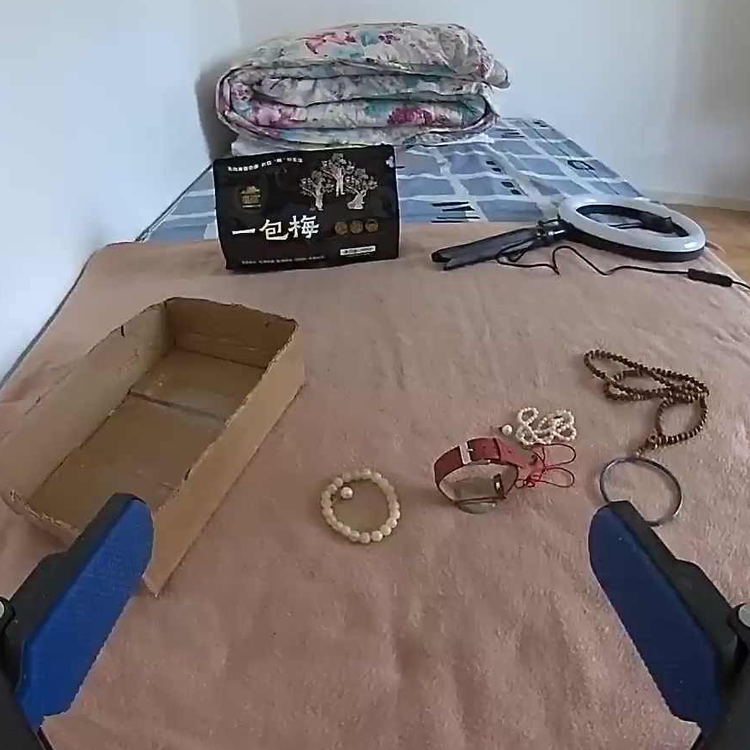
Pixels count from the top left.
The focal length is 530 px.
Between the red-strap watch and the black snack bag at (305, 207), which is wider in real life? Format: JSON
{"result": "black snack bag"}
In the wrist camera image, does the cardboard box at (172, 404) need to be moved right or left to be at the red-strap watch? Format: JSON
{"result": "right"}
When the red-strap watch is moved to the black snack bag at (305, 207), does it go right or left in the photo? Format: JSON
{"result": "left"}
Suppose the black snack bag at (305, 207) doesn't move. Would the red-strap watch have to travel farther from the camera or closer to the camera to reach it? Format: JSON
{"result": "farther"}
